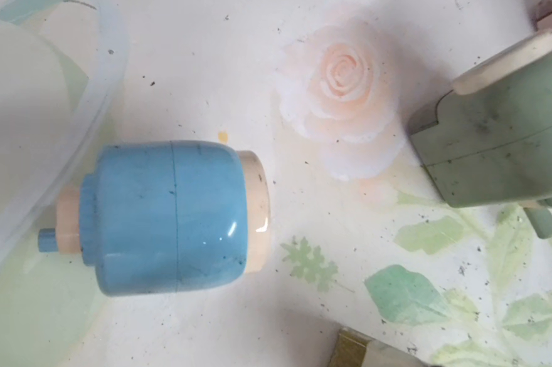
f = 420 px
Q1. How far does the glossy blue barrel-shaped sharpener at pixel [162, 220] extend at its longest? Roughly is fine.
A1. approx. 8 cm

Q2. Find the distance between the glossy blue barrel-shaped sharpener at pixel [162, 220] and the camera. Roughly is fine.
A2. approx. 15 cm

